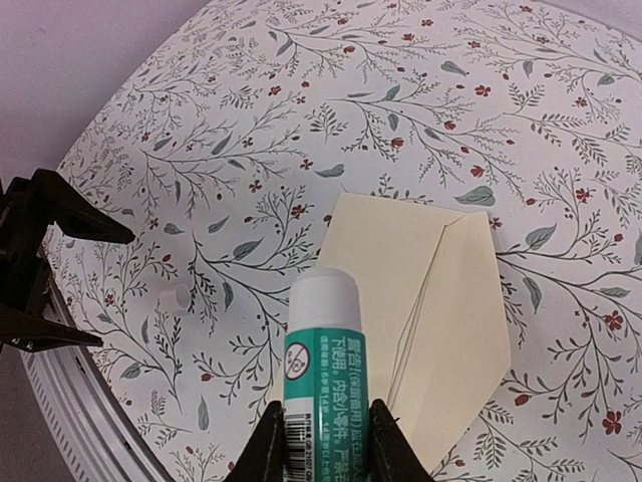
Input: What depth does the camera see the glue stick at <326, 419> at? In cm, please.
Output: Depth: 7.6cm.
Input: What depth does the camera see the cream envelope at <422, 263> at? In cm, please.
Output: Depth: 25.0cm.
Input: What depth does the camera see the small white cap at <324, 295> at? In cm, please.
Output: Depth: 9.5cm.
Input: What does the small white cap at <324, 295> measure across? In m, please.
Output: Roughly 0.020m.
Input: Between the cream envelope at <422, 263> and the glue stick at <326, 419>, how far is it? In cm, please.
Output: Somewhere around 19.1cm.
